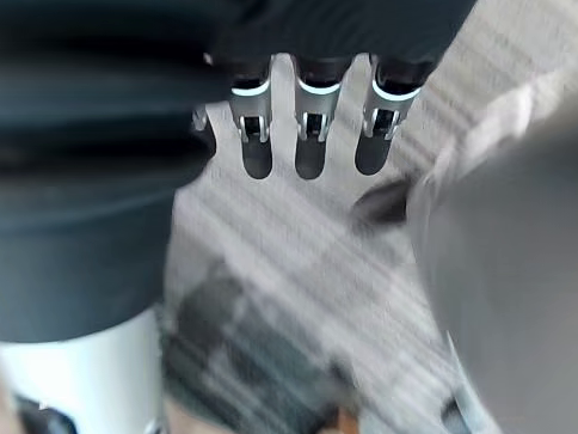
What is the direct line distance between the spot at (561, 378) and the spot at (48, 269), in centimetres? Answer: 19.3cm
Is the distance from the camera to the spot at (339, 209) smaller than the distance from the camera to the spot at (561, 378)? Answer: No
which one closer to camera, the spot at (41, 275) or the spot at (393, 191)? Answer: The spot at (41, 275)
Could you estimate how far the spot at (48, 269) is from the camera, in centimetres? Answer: 6.0cm
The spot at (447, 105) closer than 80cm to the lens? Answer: Yes
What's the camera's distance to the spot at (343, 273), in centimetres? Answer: 60.3cm
